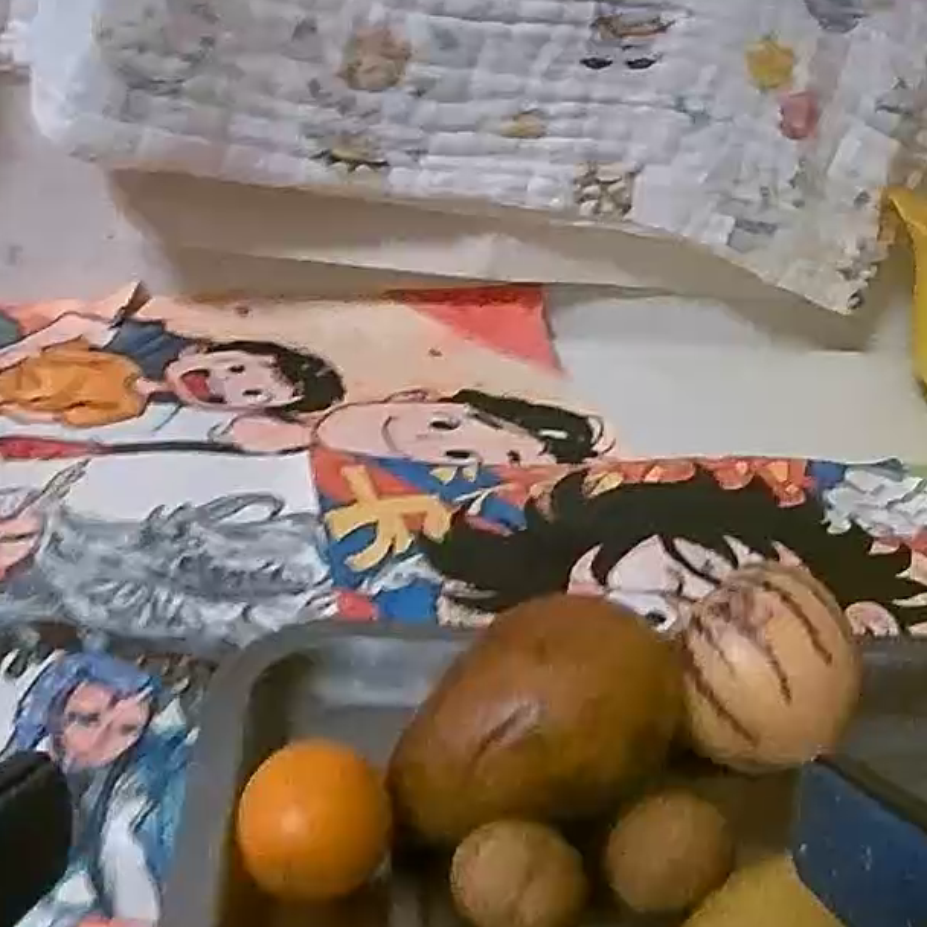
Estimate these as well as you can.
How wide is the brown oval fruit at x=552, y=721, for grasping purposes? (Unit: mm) 65mm
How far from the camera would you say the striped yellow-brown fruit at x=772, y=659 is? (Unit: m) 0.262m
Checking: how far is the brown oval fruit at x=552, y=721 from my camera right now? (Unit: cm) 23.6cm
